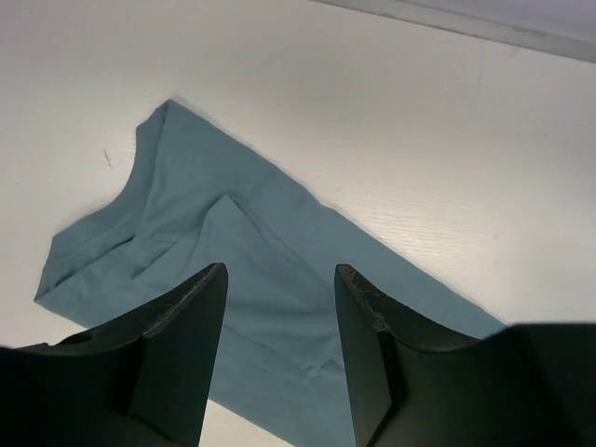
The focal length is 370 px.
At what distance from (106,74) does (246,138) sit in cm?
14.5

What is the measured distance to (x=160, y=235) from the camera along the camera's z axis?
35.6 cm

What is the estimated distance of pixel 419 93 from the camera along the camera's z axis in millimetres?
389

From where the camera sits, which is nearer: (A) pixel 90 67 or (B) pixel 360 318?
(B) pixel 360 318

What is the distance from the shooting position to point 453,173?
400 mm

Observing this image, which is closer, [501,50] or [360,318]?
[360,318]

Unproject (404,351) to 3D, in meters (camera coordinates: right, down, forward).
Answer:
(0.018, 0.020, 0.061)

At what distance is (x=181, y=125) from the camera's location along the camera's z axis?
0.355 m

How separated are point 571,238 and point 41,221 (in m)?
0.576

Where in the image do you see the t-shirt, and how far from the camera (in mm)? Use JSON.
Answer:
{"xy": [186, 186], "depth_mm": 360}

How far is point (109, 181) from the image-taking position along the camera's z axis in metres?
0.351

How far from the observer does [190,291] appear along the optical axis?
0.108m

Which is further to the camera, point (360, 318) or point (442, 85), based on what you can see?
point (442, 85)

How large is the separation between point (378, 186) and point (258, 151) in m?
0.132

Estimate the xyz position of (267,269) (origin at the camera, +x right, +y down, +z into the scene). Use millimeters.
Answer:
(-27, 41, 374)

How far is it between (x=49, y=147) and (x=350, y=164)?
0.295 metres

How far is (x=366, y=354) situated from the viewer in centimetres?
9.1

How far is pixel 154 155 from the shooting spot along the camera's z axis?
0.354 meters
